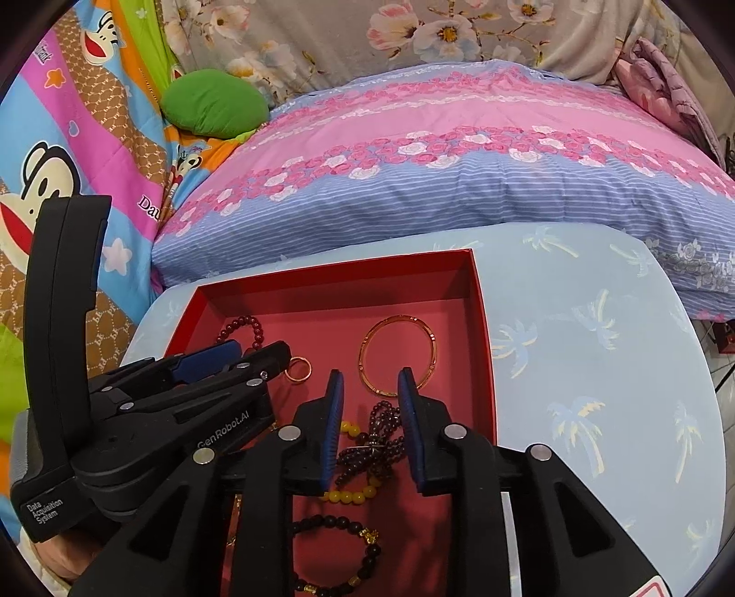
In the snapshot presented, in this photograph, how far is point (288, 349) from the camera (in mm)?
173

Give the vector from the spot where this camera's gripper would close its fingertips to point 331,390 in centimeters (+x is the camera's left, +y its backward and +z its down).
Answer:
(1.6, 2.3, -0.5)

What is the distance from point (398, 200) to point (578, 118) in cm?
42.3

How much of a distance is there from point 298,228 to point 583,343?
0.31 meters

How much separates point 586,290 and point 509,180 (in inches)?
5.45

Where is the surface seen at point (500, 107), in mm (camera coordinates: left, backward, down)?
(-240, -383, -369)

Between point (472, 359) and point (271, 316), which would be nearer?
point (472, 359)

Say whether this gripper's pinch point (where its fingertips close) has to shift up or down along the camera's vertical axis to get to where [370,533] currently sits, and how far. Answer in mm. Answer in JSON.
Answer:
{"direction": "down", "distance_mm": 88}

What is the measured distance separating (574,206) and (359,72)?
35.66 inches

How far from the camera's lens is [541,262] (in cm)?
20.5

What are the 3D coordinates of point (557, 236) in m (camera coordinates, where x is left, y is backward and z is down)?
(-0.176, -0.217, -0.067)

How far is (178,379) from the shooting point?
144 mm

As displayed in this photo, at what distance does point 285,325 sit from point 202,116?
2.369ft

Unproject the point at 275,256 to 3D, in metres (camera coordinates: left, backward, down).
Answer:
(0.120, -0.350, -0.067)

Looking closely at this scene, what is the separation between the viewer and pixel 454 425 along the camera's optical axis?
78mm

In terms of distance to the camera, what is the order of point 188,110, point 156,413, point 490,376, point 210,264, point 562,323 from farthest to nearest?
point 188,110 → point 210,264 → point 562,323 → point 490,376 → point 156,413

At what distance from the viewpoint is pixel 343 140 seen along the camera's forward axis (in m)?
0.40

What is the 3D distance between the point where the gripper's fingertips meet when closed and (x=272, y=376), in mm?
58

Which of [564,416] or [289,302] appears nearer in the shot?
[564,416]

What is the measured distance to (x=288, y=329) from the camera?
236mm

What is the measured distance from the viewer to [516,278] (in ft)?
0.67

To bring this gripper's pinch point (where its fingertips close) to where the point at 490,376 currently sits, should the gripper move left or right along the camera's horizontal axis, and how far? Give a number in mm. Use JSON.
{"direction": "right", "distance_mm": 54}

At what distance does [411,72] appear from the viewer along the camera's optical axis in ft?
2.21

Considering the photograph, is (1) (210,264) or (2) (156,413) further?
(1) (210,264)

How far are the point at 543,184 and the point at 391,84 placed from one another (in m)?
0.68

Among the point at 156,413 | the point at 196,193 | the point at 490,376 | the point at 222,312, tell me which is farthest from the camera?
the point at 196,193

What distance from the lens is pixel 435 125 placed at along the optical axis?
0.36m
